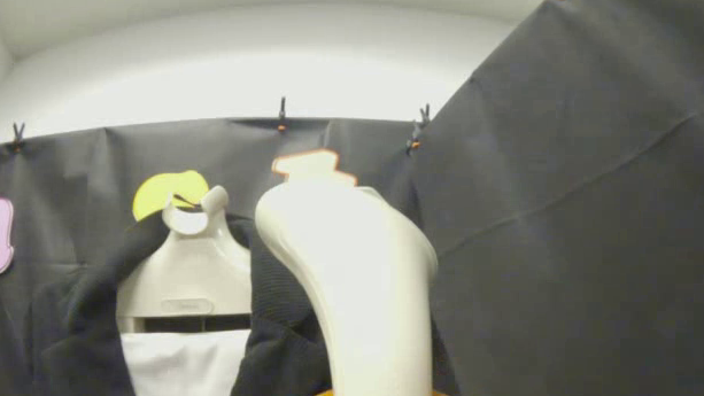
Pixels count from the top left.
Q: I want to know how far the spot at (445, 239) is from the camera. Answer in a sentence.
A: From the viewpoint of this photo, the spot at (445, 239) is 82.3 centimeters away.
Q: How far is the white panel at pixel (184, 393) from me, looking through this camera? Answer in a sentence.
A: The picture puts the white panel at pixel (184, 393) at a depth of 24.0 centimeters.
Q: I'd like the distance from the camera to the spot at (664, 248). Answer in a sentence.
A: Along the camera's viewing axis, the spot at (664, 248) is 29.1 centimeters out.
Q: Between the spot at (271, 390) and the spot at (618, 60), what's closest to the camera? Answer in a sentence.
A: Of the spot at (271, 390) and the spot at (618, 60), the one in front from the camera's view is the spot at (271, 390).
Q: whats closer to the camera the spot at (111, 285) or the spot at (369, 108)
Answer in a sentence.
A: Of the spot at (111, 285) and the spot at (369, 108), the shallower in depth is the spot at (111, 285).
